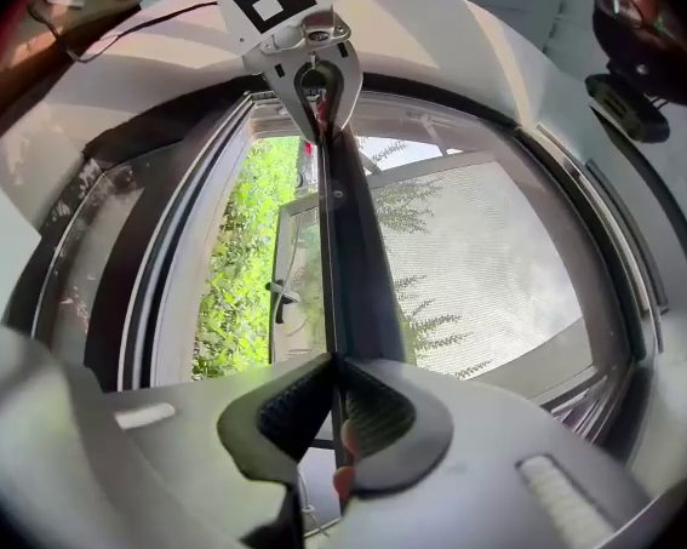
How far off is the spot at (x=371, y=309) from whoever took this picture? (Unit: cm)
11.7 cm
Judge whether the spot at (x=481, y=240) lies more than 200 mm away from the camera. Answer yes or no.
Yes
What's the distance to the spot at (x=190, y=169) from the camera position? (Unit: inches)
5.8 in
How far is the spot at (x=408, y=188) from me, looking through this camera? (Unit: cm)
50.4 cm
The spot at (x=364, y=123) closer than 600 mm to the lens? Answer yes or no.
Yes
